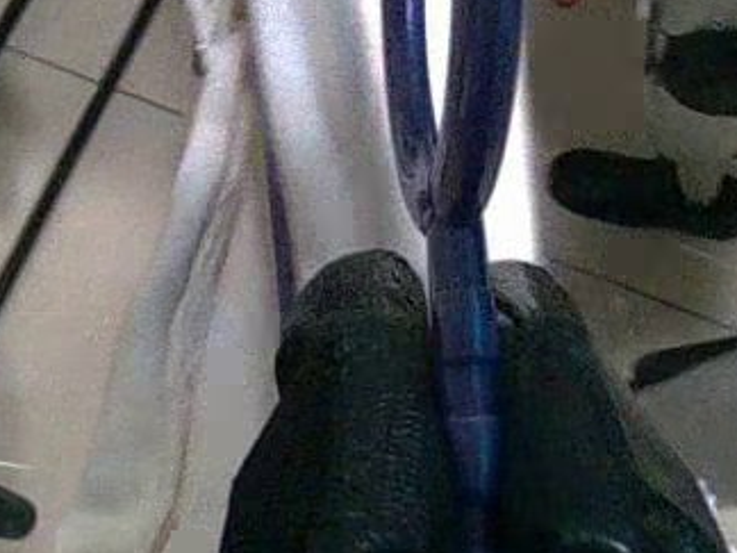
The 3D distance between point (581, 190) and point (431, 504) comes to 83.7 cm.
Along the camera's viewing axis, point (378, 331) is 7.6 cm out.
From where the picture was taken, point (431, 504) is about 6.5 cm away.
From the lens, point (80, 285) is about 90.8 cm away.
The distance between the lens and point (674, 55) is 55.1 cm.
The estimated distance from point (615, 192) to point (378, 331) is 82.2 cm.
